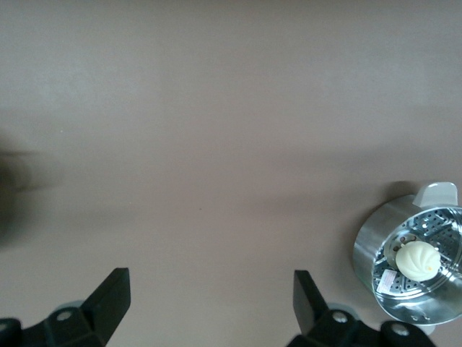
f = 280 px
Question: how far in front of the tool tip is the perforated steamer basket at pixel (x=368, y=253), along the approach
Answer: 0.34 m

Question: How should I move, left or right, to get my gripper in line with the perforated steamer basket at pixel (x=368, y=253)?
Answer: Right

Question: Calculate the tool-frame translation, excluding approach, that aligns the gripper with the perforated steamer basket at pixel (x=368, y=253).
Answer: 0.27 m to the right / 0.13 m down

